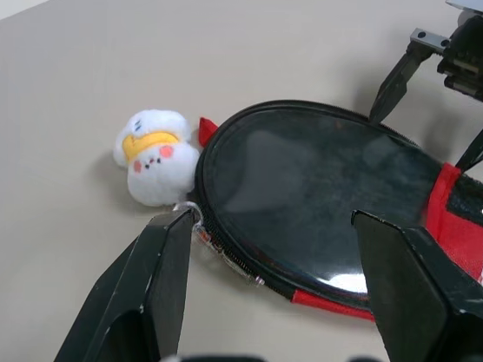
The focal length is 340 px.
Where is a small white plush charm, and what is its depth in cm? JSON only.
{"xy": [154, 148], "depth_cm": 19.6}
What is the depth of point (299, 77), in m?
0.326
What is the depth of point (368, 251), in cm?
9.4
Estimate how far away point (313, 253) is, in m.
0.200
